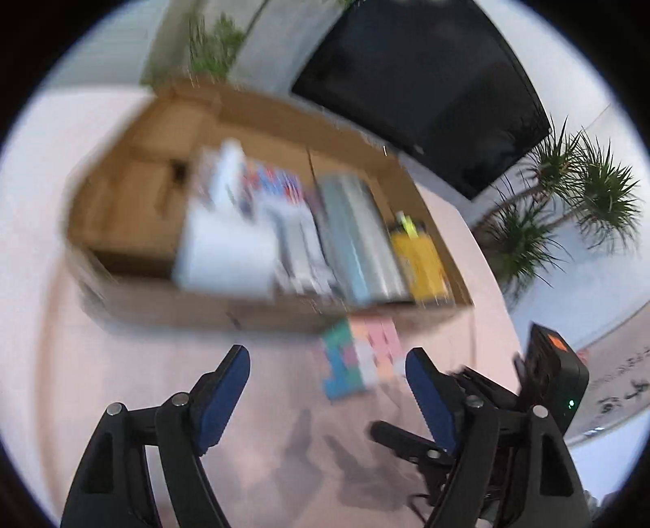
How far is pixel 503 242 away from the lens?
1.073 meters

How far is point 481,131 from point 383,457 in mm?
1144

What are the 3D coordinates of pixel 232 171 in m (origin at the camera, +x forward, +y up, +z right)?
(0.187, 0.088, -0.077)

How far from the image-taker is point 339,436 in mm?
218

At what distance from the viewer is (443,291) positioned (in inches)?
9.91

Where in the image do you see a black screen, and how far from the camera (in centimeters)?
(426,82), 61.6 centimeters

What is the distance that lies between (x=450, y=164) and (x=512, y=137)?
36.3 cm

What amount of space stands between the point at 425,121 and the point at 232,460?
1.053m

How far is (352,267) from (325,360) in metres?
0.102

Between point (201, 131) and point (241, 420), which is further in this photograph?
point (201, 131)

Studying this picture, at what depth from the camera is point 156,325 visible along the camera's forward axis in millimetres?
177

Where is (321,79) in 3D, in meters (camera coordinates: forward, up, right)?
(0.615, 0.627, -0.011)

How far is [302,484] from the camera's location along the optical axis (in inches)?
6.75

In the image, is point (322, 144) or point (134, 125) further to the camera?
point (322, 144)

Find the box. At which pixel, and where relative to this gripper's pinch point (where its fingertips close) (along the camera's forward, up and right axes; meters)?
[170,304], offset (0.012, 0.017, -0.102)

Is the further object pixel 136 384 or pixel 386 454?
pixel 386 454

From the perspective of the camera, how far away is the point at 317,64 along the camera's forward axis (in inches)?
22.34

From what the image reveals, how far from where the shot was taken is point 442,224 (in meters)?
0.644

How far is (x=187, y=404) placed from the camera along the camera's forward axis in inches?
2.55
